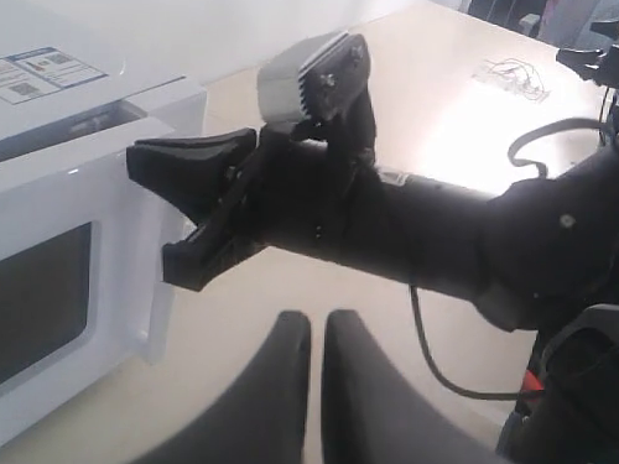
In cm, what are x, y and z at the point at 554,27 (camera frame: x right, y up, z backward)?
(111.4, 93.1, -274.4)

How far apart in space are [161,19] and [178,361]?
1.872 ft

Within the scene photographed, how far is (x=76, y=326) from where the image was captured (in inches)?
18.71

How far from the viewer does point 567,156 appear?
1202 mm

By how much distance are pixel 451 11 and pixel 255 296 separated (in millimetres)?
1506

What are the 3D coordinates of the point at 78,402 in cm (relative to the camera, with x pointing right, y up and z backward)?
(-20.4, -15.1, -55.5)

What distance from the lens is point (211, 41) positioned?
1.071m

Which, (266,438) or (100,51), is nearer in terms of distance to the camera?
(266,438)

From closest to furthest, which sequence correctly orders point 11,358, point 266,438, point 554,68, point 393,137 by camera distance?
1. point 266,438
2. point 11,358
3. point 393,137
4. point 554,68

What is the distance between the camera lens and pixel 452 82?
1.398m

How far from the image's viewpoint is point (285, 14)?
4.055 feet

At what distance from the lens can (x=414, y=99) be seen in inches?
50.09

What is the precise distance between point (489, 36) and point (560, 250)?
5.108 feet

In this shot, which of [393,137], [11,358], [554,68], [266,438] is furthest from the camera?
[554,68]

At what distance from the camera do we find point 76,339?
48.8cm

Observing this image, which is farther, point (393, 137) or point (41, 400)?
point (393, 137)

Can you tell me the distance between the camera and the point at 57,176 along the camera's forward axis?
374mm

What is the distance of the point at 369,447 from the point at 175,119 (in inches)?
17.85

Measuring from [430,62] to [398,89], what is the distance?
0.235 meters

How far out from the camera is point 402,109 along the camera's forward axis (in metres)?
1.219

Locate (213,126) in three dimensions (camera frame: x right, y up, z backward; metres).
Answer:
(-0.159, 0.175, -1.011)

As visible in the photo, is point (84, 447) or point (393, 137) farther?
point (393, 137)

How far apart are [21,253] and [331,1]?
3.709 ft
